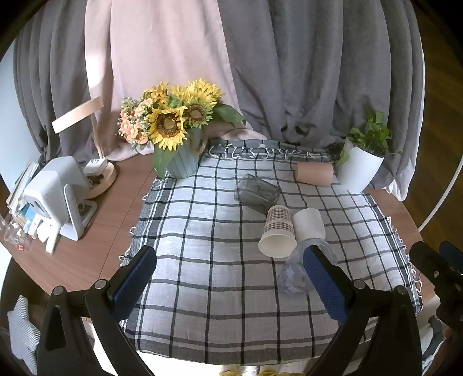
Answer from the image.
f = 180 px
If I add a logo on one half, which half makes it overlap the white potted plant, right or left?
right
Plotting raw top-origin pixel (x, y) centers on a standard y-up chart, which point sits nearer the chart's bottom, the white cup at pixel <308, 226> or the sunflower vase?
the sunflower vase
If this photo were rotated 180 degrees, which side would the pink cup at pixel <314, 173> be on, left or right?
left
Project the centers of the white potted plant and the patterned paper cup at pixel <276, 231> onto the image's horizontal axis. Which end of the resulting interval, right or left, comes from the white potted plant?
right
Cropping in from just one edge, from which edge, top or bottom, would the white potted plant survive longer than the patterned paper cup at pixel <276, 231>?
bottom
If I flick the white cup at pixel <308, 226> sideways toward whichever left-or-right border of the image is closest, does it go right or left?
right
